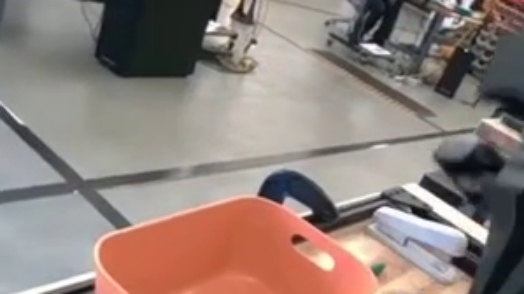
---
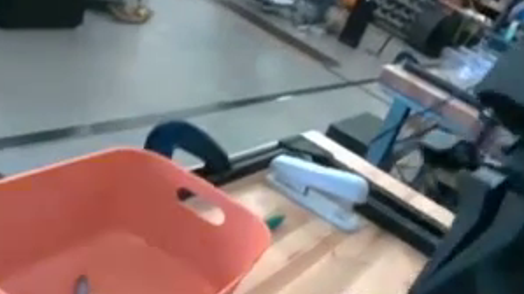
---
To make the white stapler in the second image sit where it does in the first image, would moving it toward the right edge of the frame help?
yes
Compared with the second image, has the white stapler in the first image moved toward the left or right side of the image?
right
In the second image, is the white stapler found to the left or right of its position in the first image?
left
